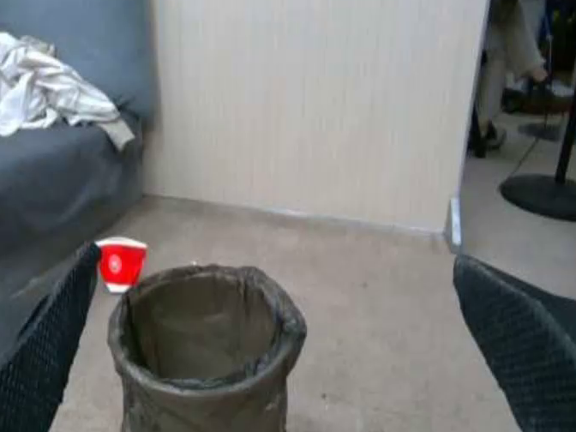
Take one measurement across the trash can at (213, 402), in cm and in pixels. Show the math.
Real span ≈ 21.1 cm
Edges: (123, 400), (286, 404)
Apparent span = √((286 − 123)² + (404 − 400)²) = 163 px
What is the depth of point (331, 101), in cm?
148.0
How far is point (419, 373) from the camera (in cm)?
93.4
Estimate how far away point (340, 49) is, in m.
1.421
